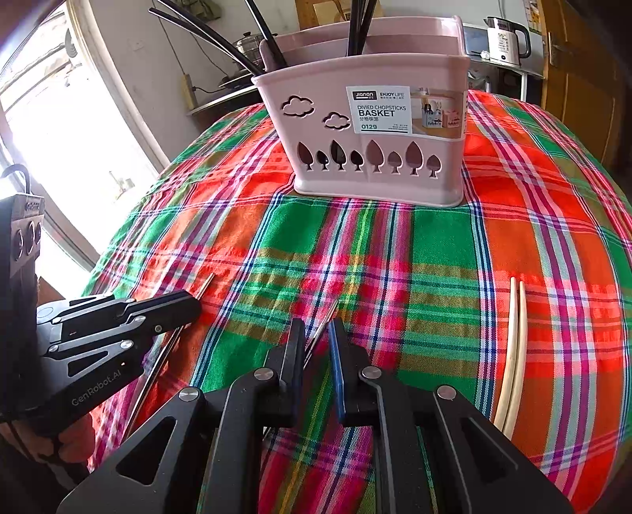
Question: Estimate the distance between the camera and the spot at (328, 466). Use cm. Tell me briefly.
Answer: About 8.5 centimeters.

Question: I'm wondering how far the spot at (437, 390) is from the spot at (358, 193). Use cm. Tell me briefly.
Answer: That's roughly 15.4 centimeters.

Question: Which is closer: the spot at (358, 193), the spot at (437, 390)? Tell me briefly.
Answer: The spot at (437, 390) is closer.

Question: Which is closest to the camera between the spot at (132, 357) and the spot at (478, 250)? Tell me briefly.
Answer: Closer: the spot at (132, 357)

